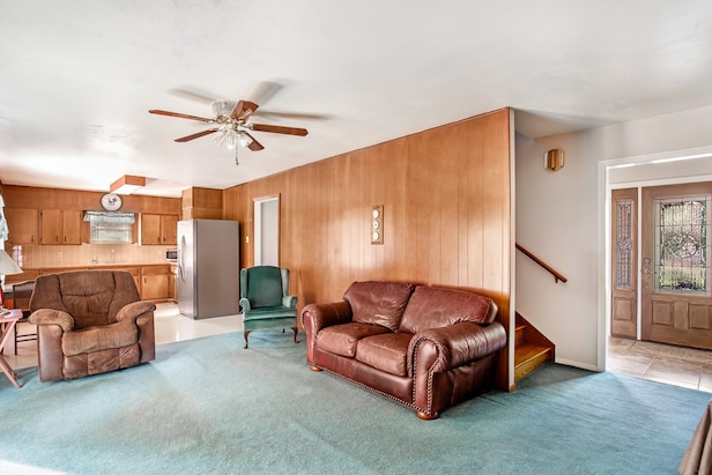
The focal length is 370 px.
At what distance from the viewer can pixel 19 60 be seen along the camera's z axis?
2390 millimetres

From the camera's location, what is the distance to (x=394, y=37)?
2.16 meters

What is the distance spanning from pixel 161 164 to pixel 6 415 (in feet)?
11.9

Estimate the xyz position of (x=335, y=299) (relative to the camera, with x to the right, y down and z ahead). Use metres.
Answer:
(-0.28, 0.87, 5.20)

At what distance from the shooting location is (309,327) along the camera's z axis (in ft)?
13.2

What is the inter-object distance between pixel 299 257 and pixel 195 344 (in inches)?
75.5

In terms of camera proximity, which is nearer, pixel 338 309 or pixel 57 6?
pixel 57 6

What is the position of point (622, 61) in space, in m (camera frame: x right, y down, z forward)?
(1.74, -1.15, 2.45)

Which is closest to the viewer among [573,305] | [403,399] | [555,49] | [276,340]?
[555,49]

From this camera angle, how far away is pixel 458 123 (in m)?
3.73

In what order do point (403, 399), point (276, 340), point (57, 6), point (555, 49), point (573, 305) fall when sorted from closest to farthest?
point (57, 6) → point (555, 49) → point (403, 399) → point (573, 305) → point (276, 340)

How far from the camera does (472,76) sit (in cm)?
270

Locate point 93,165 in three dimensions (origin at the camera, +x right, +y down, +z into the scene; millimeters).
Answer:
(-3947, -1074, 5609)

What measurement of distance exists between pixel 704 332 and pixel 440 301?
3.72m

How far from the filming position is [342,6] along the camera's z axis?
1861mm

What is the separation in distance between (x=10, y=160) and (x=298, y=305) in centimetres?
447

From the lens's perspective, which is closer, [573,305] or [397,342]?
[397,342]

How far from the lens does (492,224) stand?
3461mm

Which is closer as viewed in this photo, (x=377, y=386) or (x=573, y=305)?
(x=377, y=386)

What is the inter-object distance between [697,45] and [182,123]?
4018 mm

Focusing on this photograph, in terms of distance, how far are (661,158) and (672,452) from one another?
253cm

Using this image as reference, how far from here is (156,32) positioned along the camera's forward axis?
210cm

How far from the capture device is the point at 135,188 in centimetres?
728
